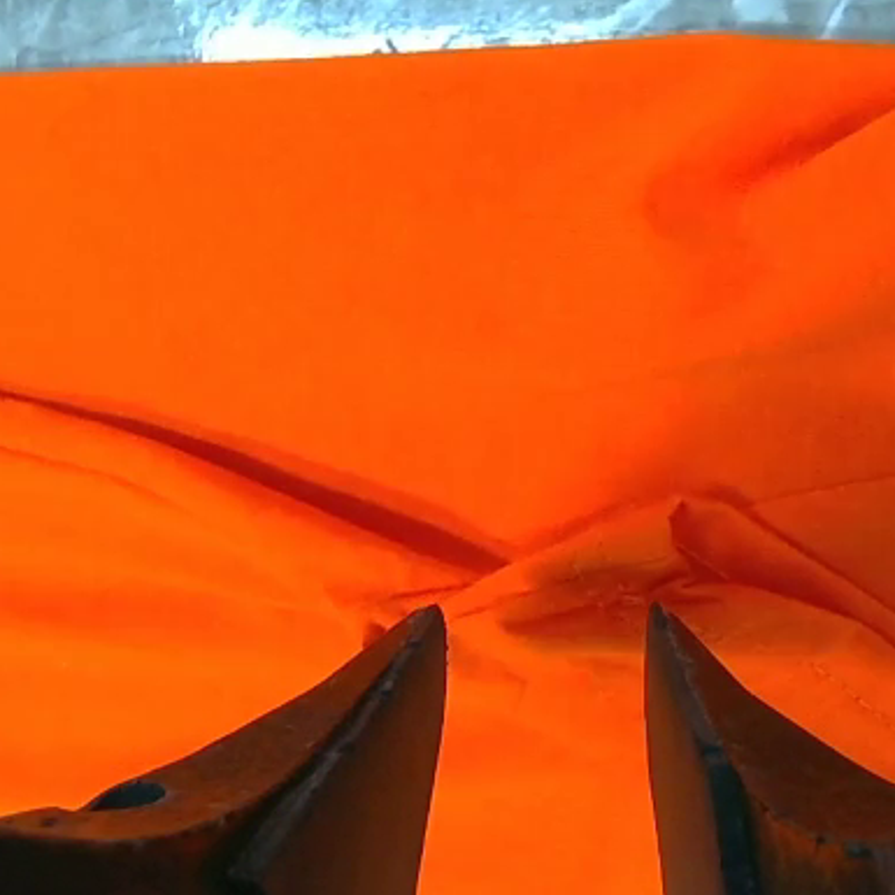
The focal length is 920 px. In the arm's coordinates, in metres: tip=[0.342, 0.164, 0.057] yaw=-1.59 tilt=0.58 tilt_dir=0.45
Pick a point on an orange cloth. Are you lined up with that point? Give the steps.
Orange cloth: at (877, 359)
Where the gripper would land: (595, 556)
Gap right in the image ~ 0.048 m
Gap up in the image ~ 0.039 m
Image right, in the arm's axes = (cos(yaw), sin(yaw)) = (cos(-1.59), sin(-1.59)) = (-0.019, -1.000)
Image up, in the arm's axes = (-sin(yaw), cos(yaw)) = (1.000, -0.019)
Move = gap right * image right + gap up * image up = 0.048 * (-0.019, -1.000) + 0.039 * (1.000, -0.019) = (0.038, -0.049) m
New position = tip + move = (0.342, 0.164) + (0.038, -0.049) = (0.380, 0.115) m
Length of the move = sqrt(0.038**2 + (-0.049)**2) = 0.062 m
Lined up (within 0.02 m)? 0.062 >= 0.02, so no
